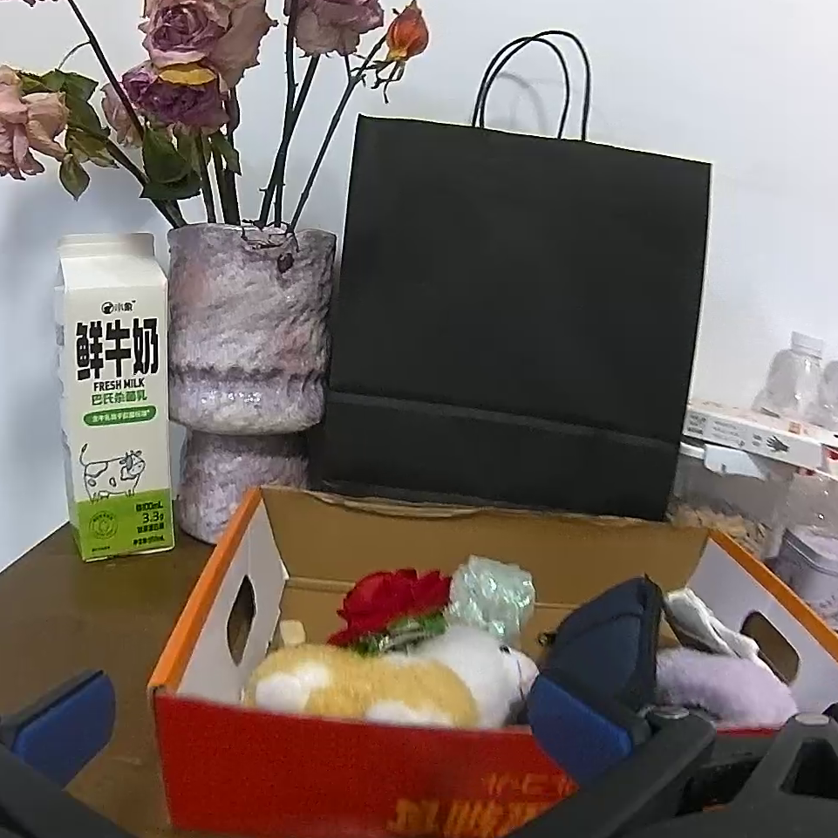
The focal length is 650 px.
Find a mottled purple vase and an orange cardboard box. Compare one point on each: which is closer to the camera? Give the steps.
Mottled purple vase: pixel (250, 293), depth ≈ 41.1 cm
Orange cardboard box: pixel (241, 769), depth ≈ 21.3 cm
Comparison: 21.3 < 41.1
Closer to the camera: orange cardboard box
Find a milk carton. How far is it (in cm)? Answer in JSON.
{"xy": [110, 312], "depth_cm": 39.9}
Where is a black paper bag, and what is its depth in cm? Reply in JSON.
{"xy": [517, 309], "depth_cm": 40.2}
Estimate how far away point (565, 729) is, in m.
0.117
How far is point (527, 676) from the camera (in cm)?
28.6
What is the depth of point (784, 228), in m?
0.426
